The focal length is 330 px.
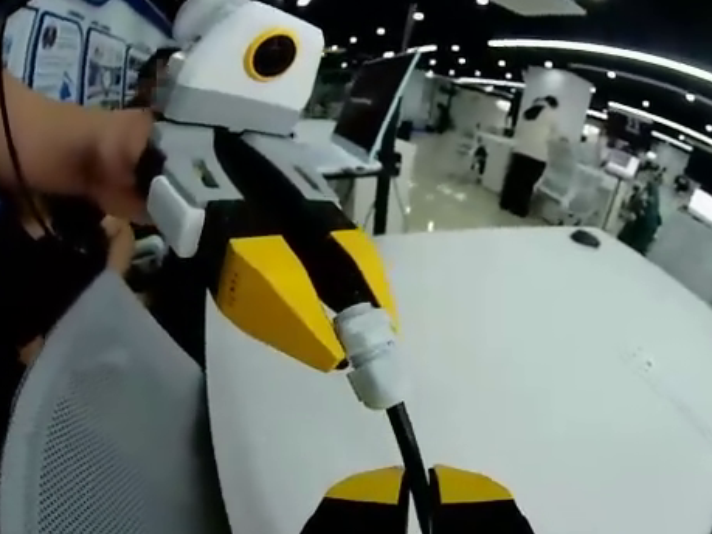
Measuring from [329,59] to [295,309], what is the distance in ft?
20.911

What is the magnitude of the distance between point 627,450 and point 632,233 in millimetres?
2335

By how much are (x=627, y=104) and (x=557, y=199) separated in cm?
418.7

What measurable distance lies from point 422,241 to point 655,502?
61.3 cm

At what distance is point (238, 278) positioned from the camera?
97mm

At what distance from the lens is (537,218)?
3.161 m

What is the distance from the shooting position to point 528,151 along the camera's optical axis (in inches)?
114.51

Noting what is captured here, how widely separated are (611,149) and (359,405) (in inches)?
153.57

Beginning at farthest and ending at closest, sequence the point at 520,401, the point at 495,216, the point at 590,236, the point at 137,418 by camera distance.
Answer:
the point at 495,216, the point at 590,236, the point at 520,401, the point at 137,418

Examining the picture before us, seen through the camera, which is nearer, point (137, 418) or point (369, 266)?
point (369, 266)

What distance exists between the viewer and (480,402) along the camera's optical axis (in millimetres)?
315

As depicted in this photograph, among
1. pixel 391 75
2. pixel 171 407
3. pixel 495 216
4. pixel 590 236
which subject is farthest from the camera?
pixel 495 216

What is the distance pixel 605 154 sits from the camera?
2.715 meters

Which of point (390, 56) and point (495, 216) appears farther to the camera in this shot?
point (495, 216)

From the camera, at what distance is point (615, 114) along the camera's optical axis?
2.485 m

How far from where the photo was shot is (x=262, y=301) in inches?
3.77

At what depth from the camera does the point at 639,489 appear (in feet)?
0.602

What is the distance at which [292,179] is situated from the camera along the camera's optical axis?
0.490 feet

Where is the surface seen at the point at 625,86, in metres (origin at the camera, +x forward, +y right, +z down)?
(3.665, 4.479, -3.484)

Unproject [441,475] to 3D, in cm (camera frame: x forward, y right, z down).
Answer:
(8.3, 2.5, 6.4)

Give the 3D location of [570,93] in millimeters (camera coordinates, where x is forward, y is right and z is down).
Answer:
(4311, 3555, -3244)

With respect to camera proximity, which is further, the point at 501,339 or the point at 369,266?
the point at 501,339

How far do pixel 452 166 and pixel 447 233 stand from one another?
440.5 centimetres
